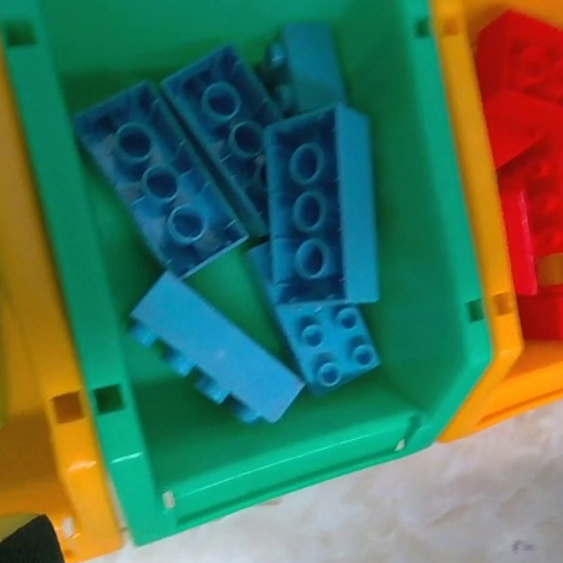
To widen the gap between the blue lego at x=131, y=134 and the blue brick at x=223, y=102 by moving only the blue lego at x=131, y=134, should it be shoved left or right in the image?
Left
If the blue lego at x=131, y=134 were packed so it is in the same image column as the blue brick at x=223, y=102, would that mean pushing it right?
Yes
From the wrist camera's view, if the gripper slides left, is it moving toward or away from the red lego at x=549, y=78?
Away from
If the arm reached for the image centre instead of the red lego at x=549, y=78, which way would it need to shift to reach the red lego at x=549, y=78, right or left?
Right
